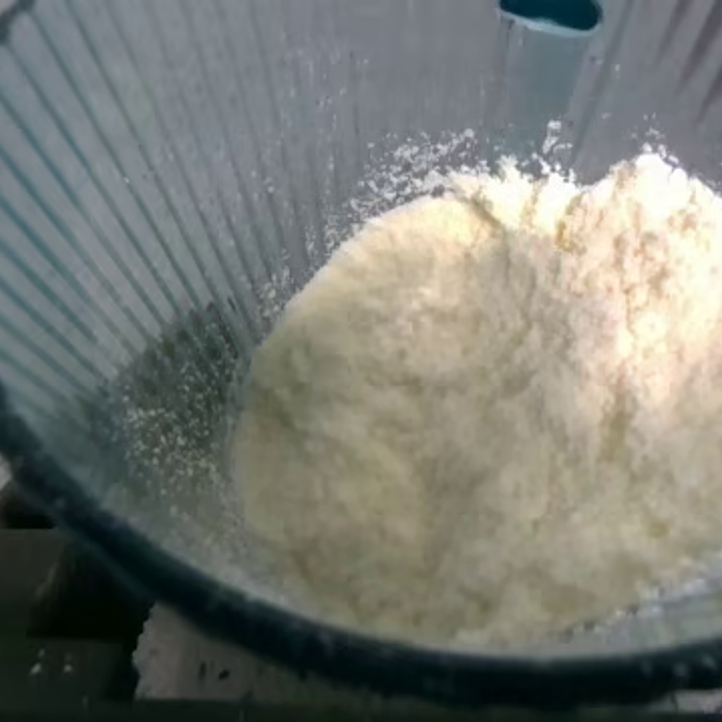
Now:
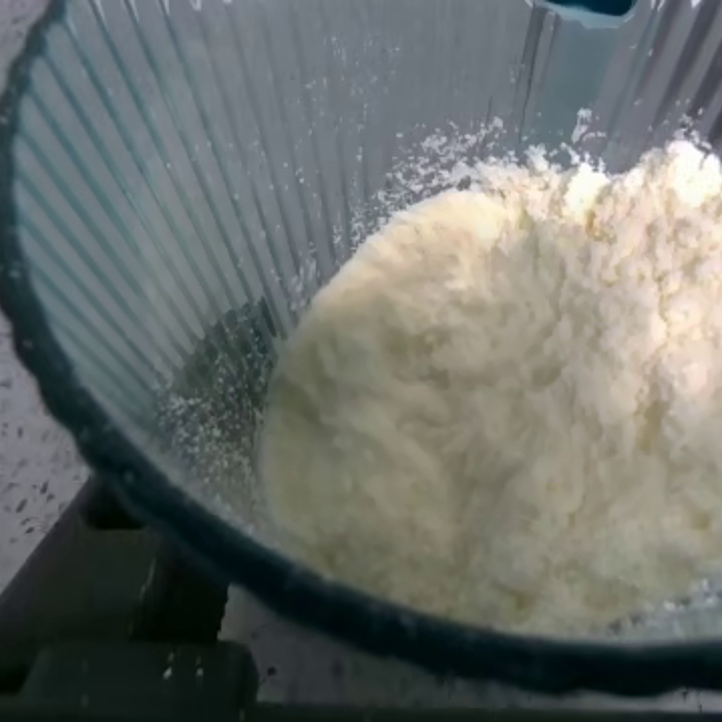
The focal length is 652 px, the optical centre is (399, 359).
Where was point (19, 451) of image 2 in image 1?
out of view
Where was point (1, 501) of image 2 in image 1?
out of view
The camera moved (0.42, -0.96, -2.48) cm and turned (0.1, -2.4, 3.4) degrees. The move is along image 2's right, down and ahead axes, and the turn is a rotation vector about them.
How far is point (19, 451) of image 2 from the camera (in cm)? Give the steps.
Match in image 1: out of view, so can't triangulate
Depth by eye ≈ 18.4 cm
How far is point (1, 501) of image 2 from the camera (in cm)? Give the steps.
Match in image 1: out of view, so can't triangulate
Depth by eye ≈ 17.7 cm
